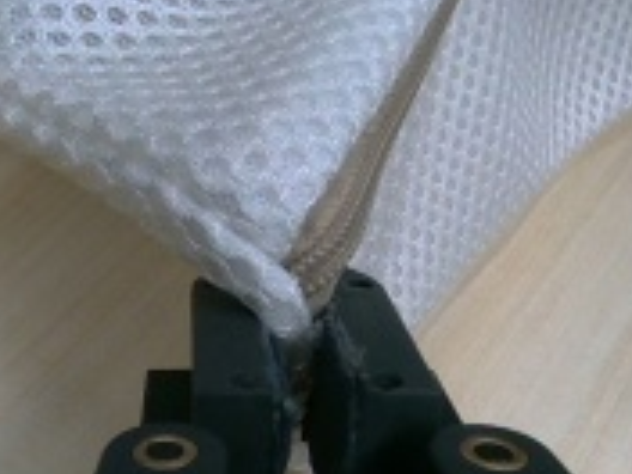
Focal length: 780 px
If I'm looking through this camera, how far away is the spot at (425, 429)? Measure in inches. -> 3.0
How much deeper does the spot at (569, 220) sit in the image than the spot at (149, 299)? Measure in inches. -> 1.5
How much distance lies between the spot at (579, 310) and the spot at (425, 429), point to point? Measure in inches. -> 4.3
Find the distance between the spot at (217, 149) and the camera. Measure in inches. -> 3.5
